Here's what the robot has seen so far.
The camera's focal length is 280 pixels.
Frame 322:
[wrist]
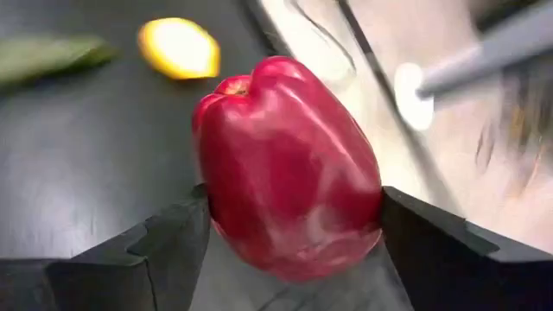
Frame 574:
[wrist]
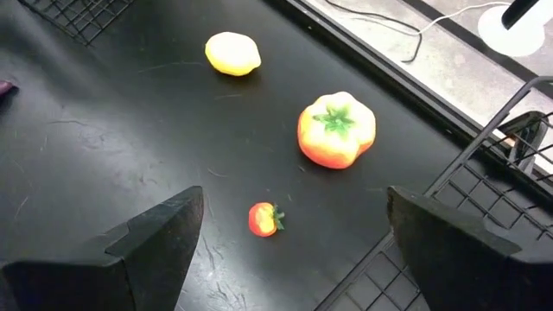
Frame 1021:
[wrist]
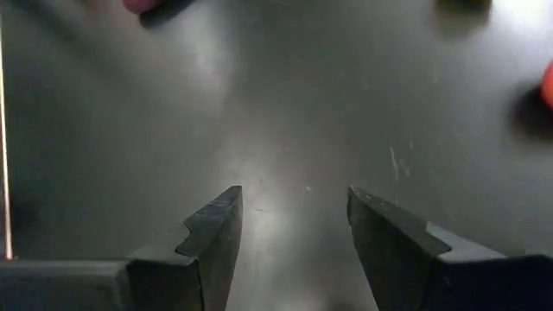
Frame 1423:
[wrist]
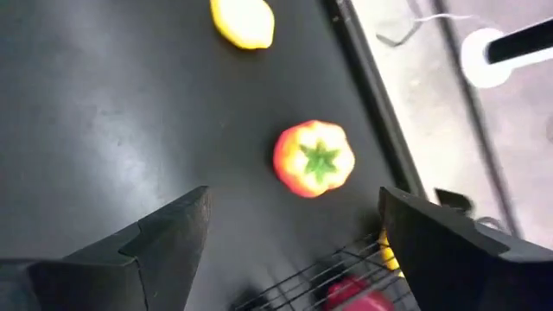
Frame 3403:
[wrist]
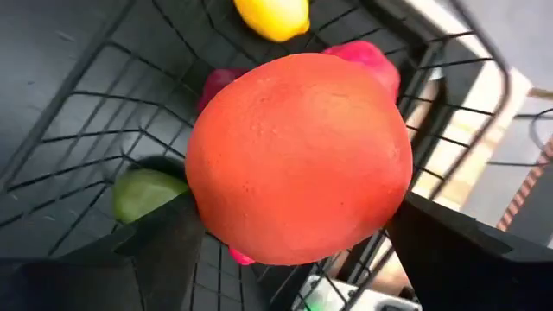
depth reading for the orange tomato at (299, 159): 0.078 m.
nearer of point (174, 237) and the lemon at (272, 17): Point (174, 237).
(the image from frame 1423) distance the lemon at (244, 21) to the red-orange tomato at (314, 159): 0.150 m.
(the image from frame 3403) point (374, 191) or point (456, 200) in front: Point (374, 191).
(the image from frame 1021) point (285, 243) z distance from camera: 0.272 m.
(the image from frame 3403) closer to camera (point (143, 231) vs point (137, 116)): Point (143, 231).
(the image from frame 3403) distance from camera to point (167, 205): 0.088 m.
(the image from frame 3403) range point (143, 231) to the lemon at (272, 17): 0.208 m.
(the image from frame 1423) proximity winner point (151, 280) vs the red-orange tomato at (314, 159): Point (151, 280).
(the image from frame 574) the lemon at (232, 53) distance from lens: 0.335 m.
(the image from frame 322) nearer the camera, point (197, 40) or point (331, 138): Point (331, 138).
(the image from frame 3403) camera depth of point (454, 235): 0.070 m.
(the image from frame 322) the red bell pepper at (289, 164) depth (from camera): 0.094 m.
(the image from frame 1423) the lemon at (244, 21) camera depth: 0.273 m.
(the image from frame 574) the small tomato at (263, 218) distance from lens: 0.282 m.
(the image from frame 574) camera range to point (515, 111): 1.248 m.
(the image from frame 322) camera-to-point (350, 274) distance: 0.349 m.
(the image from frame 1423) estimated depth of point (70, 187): 0.273 m.
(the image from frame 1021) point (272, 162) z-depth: 0.297 m.
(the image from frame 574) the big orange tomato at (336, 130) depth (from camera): 0.277 m.
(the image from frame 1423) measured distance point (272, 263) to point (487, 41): 1.668 m.
